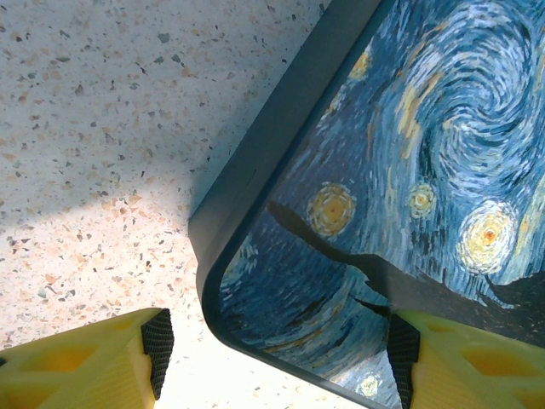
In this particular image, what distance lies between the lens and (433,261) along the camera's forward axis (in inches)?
3.63

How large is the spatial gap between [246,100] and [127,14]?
56 millimetres

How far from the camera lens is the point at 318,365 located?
0.09m

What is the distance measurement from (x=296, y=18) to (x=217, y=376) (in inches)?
6.67

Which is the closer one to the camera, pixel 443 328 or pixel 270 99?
pixel 443 328

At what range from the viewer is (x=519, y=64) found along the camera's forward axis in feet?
0.30

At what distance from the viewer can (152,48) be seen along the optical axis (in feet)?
0.43

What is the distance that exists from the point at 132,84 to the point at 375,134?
0.325 ft

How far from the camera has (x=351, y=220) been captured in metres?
0.08

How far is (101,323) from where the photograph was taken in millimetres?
78

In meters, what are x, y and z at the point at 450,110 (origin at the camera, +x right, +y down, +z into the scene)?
(0.047, -0.025, 0.087)

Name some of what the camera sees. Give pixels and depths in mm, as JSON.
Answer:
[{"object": "dark-blue starry-night box", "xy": [410, 170], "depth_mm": 85}]

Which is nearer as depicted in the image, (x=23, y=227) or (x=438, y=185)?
(x=438, y=185)

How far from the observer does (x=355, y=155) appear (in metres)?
0.08

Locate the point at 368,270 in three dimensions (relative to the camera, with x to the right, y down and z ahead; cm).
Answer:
(2.5, 1.7, 8.6)

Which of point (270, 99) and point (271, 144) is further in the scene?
point (270, 99)

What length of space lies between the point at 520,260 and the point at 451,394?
65 millimetres

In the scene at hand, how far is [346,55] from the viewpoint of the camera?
77mm
